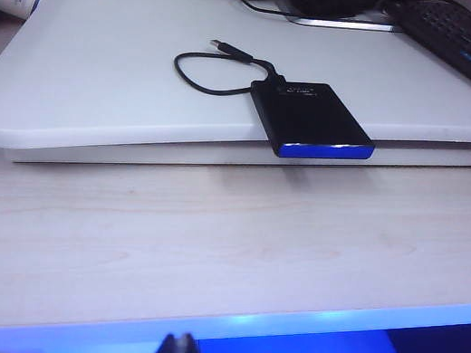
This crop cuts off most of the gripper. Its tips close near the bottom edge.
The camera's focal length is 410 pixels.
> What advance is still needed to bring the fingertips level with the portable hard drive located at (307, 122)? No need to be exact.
10in
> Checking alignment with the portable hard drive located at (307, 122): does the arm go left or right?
Right
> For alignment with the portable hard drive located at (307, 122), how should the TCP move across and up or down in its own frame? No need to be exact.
3in right, then 2in down
